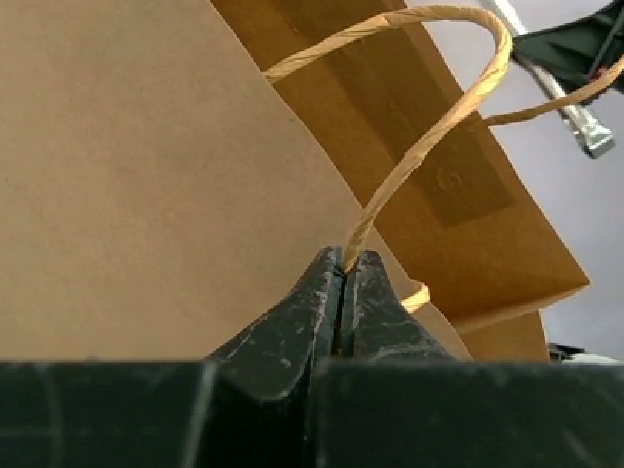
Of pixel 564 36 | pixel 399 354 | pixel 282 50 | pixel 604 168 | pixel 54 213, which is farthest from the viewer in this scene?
pixel 604 168

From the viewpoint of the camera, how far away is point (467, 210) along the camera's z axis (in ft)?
0.86

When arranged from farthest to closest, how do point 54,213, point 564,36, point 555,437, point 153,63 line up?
point 564,36
point 54,213
point 153,63
point 555,437

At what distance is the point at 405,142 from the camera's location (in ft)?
0.85

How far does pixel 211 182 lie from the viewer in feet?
0.59

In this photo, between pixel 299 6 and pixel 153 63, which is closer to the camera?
pixel 153 63

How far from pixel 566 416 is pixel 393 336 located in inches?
2.30

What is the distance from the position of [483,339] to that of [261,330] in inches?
7.86

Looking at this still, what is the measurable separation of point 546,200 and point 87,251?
73.2 centimetres

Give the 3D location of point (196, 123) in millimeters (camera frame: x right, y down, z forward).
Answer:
(-32, -31, 171)

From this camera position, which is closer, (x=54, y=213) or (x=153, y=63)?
(x=153, y=63)

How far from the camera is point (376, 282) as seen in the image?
117 mm

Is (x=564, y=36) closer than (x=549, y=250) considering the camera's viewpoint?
No

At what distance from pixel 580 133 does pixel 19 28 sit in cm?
48.3

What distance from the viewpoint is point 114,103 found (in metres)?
0.18

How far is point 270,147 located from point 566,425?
0.462 ft

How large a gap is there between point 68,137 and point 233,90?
64 mm

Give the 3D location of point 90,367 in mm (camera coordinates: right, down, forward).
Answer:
(-13, 8, 37)

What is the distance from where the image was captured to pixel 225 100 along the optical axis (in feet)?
0.54

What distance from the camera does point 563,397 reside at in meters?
0.03

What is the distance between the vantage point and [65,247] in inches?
8.98

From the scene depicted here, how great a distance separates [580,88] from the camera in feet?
1.67

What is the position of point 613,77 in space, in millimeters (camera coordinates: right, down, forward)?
(262, -135, 493)
